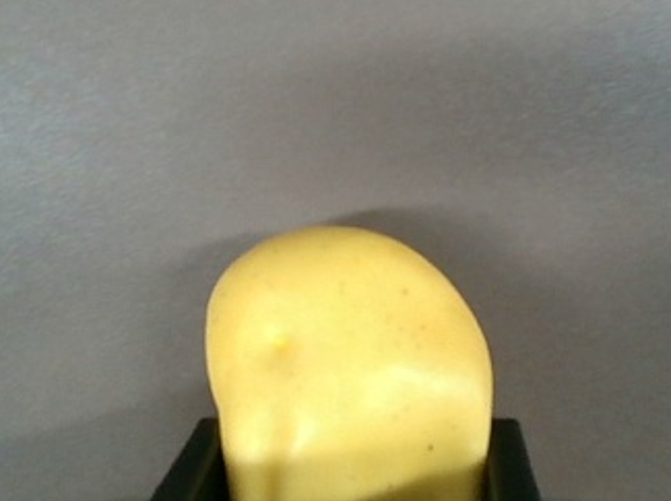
Measured from the camera, the spot at pixel (513,110) is 18.1cm away.
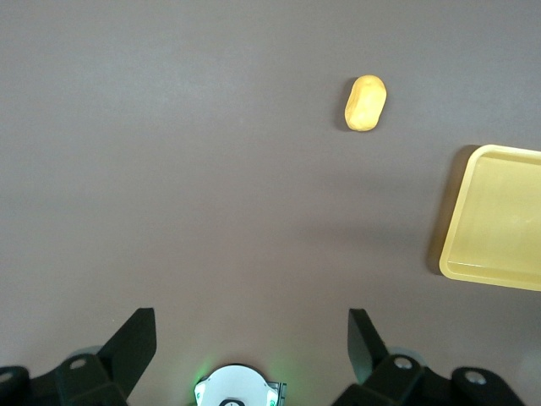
Measured from the camera, the spot at pixel (414,157) is 61.2cm away.
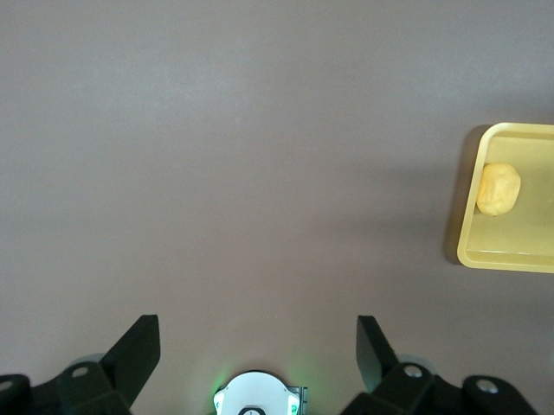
Measured from the camera, the spot at pixel (190,380) is 74.4cm away.
